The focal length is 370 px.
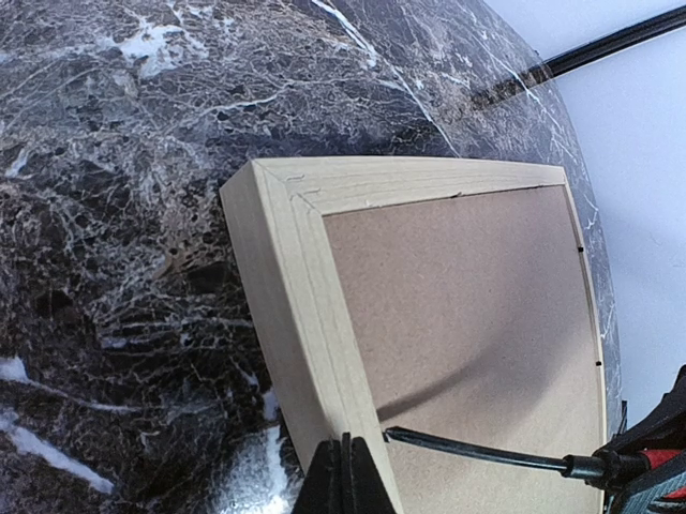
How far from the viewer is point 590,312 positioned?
0.303 meters

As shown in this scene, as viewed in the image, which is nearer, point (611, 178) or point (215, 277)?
point (215, 277)

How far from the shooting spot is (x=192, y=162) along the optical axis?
4.28 inches

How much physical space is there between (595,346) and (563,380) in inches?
4.40

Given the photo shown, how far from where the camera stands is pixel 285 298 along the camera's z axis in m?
0.096

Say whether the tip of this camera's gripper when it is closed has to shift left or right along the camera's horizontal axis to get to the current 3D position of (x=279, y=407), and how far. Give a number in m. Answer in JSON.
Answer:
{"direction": "left", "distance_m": 0.020}

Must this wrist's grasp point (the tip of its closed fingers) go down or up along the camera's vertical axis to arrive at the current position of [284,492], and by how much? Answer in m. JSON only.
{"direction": "down", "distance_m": 0.024}

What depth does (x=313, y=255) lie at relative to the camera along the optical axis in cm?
10.3

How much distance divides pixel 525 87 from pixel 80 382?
499mm

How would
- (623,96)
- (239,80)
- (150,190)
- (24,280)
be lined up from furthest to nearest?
(623,96) > (239,80) > (150,190) > (24,280)

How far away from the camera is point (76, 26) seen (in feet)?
0.283

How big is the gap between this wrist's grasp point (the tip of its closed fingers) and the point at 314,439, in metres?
0.011

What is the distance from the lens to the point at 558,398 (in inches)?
8.95

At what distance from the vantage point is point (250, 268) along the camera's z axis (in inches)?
4.20

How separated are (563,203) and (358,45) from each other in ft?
0.789

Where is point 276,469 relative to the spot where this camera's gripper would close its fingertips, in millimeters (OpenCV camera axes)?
(-21, 15, 14)

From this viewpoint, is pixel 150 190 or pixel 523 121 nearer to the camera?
pixel 150 190

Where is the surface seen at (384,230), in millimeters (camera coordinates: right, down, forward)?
(19, -10, 135)

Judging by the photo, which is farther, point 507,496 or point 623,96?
point 623,96

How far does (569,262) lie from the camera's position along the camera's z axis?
0.918ft

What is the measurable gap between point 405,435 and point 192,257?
89 mm

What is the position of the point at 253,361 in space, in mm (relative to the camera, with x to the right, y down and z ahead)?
(-25, 32, 110)

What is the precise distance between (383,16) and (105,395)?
0.246 meters

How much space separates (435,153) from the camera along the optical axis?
199 millimetres

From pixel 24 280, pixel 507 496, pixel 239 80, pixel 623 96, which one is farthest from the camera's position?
pixel 623 96

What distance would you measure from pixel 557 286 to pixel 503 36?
34.6cm

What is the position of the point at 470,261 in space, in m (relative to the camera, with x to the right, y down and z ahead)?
(0.066, 0.002, 0.171)
